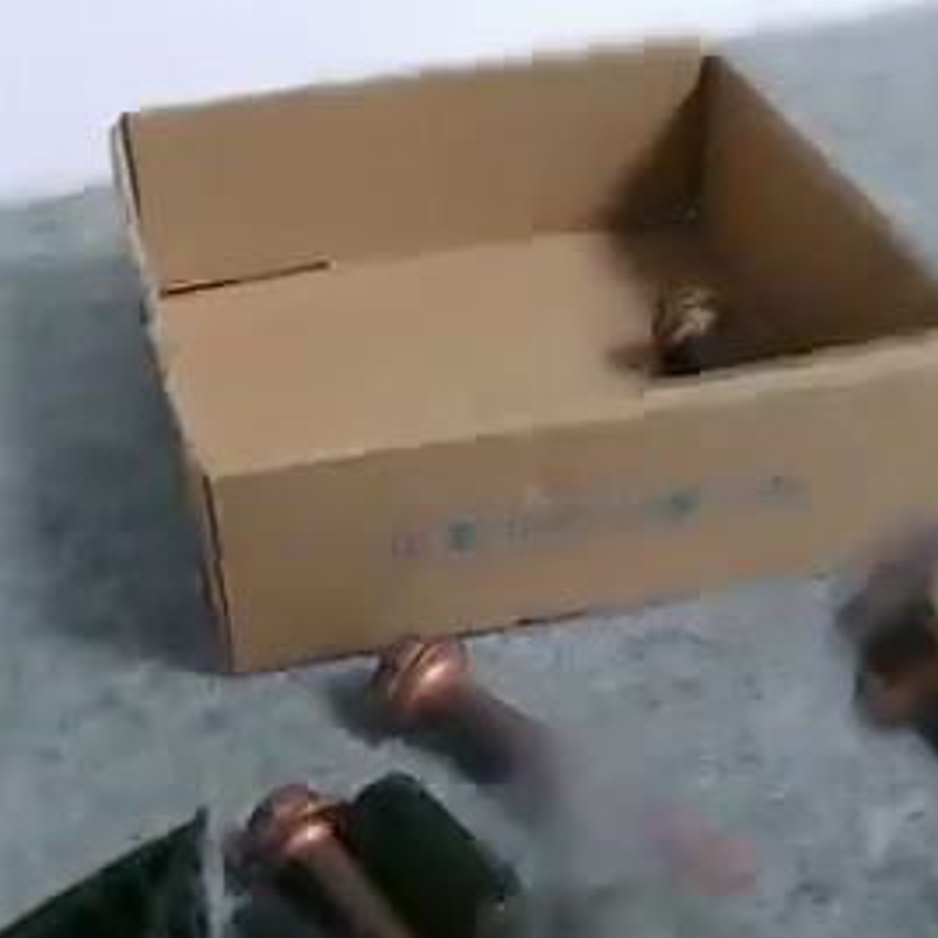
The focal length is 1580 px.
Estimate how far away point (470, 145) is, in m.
0.400
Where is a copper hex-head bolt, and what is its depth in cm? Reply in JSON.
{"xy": [428, 694], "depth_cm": 27.9}
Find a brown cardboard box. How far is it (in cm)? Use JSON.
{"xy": [404, 274], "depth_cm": 41.0}
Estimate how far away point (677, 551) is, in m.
0.299
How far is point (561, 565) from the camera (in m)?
0.296
